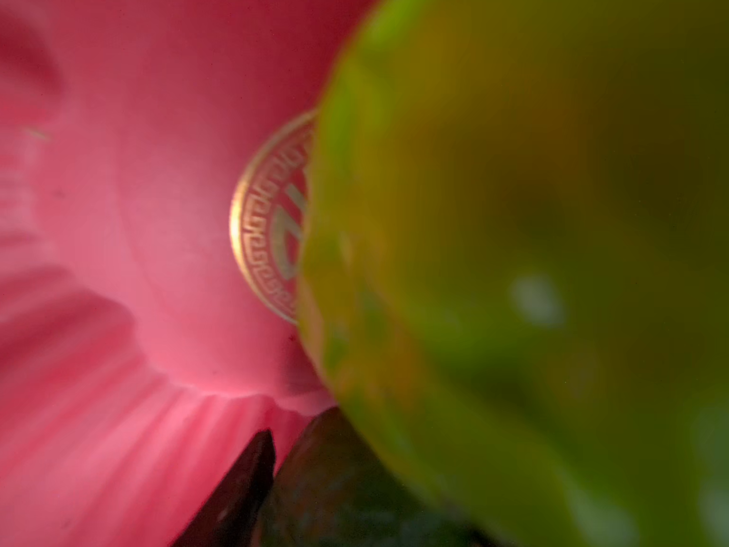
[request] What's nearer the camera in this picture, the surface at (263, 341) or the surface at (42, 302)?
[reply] surface at (42, 302)
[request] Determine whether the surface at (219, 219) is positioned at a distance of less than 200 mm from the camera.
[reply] yes
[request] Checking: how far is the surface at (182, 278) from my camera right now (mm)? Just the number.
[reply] 76
